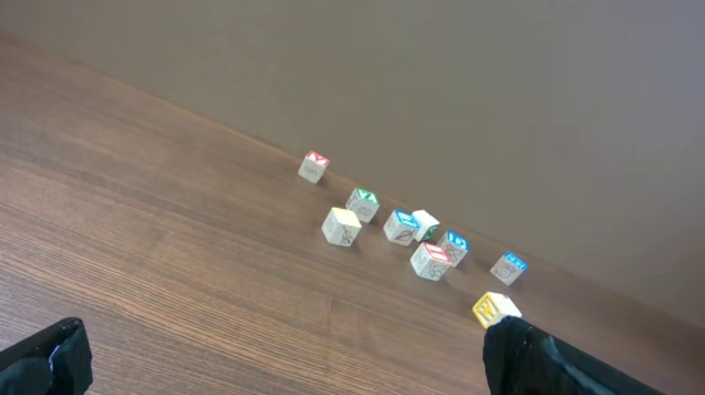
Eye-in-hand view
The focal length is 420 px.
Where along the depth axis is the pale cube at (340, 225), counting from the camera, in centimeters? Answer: Somewhere near 46 centimeters.
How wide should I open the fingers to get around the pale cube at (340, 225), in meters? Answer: About 0.04 meters.
